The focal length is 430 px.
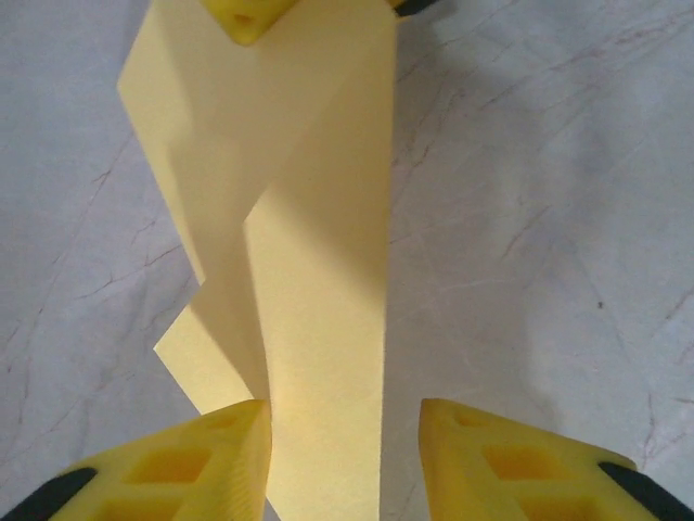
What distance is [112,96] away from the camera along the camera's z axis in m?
0.159

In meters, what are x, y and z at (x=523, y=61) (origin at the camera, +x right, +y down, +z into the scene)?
(0.052, -0.057, 0.120)

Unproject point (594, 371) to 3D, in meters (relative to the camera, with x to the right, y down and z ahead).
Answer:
(0.061, 0.026, 0.102)

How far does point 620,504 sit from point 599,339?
57mm

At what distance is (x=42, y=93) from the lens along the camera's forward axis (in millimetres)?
169

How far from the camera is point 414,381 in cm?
11.2

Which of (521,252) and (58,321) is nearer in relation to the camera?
(521,252)

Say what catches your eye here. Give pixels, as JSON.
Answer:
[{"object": "paper", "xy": [319, 272]}]

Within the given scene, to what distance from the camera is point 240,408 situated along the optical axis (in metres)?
0.085

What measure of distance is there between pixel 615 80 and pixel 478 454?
0.104 meters

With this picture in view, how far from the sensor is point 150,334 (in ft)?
0.445

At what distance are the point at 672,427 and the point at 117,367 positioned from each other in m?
0.153

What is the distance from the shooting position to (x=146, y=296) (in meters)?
0.138

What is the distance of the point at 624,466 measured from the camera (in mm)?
63

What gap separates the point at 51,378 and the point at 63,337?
0.046 feet

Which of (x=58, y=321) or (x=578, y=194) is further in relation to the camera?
(x=58, y=321)

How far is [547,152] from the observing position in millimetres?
114

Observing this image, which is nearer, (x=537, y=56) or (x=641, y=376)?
(x=641, y=376)
